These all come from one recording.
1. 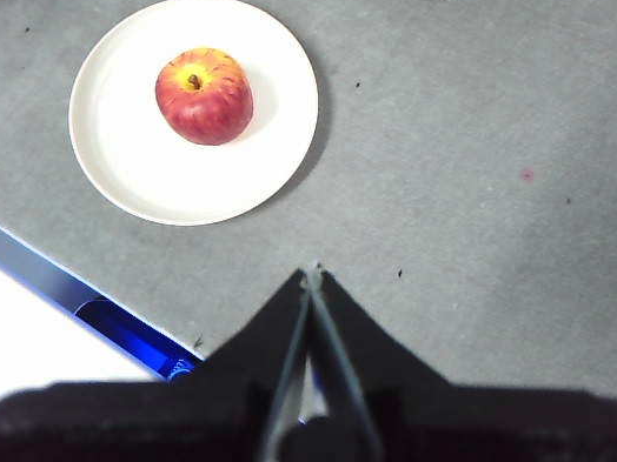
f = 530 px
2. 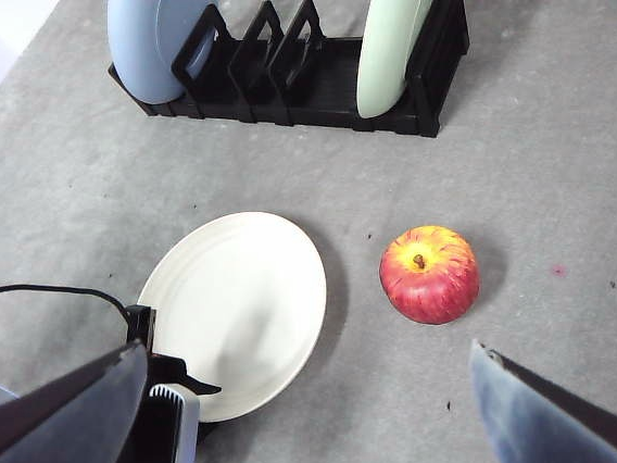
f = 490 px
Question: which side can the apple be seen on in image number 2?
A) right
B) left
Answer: A)

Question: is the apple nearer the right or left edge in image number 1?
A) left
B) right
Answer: A)

